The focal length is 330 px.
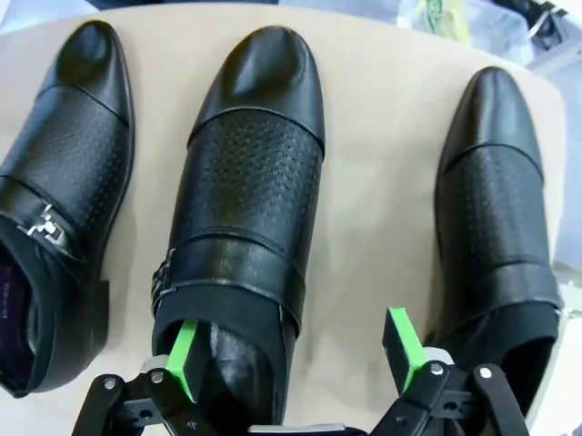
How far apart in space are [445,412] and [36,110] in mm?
284

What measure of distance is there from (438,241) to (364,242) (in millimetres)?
54

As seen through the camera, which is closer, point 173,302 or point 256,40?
point 173,302

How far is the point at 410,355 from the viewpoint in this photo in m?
0.102

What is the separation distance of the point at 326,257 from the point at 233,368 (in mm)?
111

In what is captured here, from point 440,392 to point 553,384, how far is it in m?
0.124

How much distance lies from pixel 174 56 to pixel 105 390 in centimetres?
21.8

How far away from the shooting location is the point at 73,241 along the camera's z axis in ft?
0.558

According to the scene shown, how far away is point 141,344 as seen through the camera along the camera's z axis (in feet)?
0.749

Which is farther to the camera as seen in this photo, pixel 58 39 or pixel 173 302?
pixel 58 39

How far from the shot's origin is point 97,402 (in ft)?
0.252

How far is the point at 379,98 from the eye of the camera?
208 millimetres

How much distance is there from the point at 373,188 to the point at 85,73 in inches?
8.64

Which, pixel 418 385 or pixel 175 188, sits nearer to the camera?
pixel 418 385

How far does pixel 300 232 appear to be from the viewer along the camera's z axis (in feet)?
0.523

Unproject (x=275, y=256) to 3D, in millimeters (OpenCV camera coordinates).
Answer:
(-7, 14, 144)

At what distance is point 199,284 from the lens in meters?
0.131

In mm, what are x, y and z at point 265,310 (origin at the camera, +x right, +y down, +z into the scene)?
(-10, 35, 132)

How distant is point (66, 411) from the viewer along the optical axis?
9.47 inches

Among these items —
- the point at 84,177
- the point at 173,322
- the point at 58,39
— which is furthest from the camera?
the point at 58,39

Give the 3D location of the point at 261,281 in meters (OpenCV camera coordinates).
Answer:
(-0.012, 0.023, 0.136)

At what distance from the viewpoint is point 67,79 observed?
0.597ft

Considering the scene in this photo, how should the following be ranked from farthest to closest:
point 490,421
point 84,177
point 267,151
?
point 84,177 → point 267,151 → point 490,421
